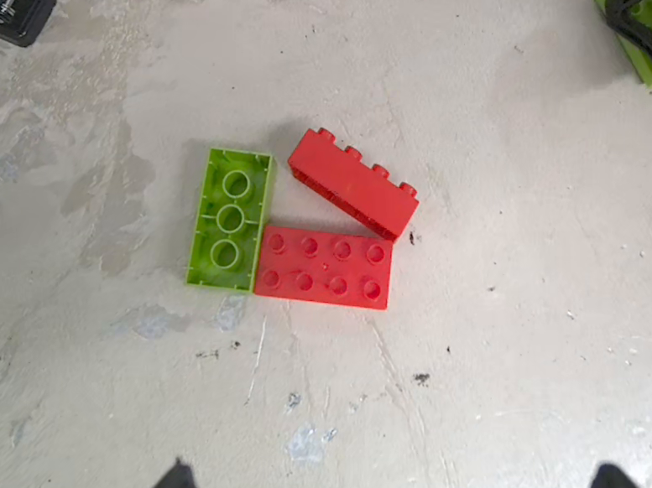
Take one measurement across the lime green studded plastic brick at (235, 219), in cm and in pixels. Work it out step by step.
Real size ≈ 3.3 cm
Opposite edges: (197, 213), (263, 225)
Size in pixels = √((263 − 197)² + (225 − 213)²) = 67 px
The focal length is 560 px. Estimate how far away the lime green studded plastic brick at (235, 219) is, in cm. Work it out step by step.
Distance = focal length × real size ÷ size in pixels = 560 × 3.3 ÷ 67 = 27.6 cm
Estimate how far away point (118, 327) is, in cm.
27.7
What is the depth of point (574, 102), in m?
0.318
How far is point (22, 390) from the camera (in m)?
0.268
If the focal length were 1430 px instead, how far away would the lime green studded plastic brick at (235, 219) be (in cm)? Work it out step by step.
Distance = focal length × real size ÷ size in pixels = 1430 × 3.3 ÷ 67 = 70.4 cm
